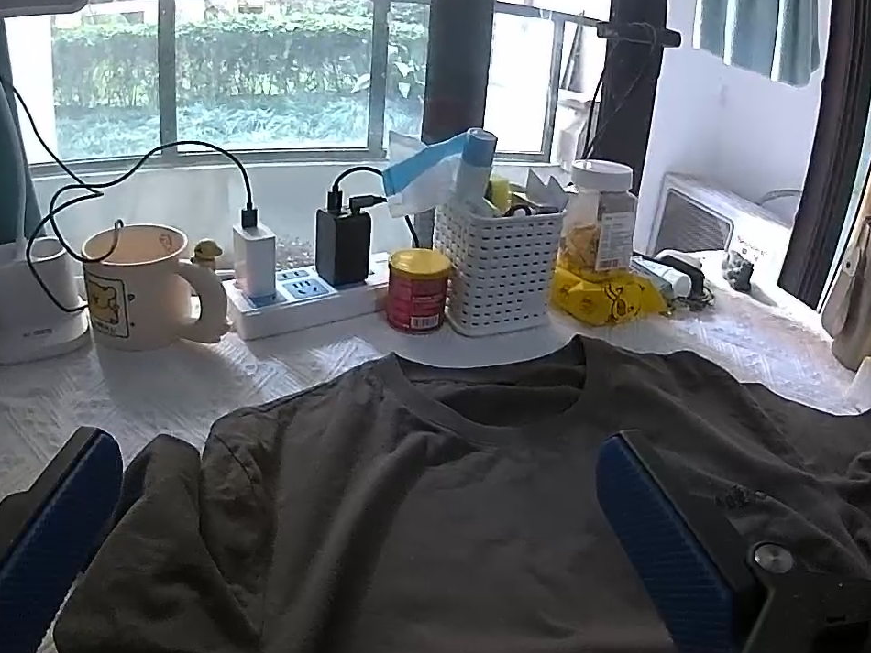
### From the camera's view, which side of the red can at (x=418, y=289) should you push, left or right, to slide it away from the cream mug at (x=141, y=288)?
Left.

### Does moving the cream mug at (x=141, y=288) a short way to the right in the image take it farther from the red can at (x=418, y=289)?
No.

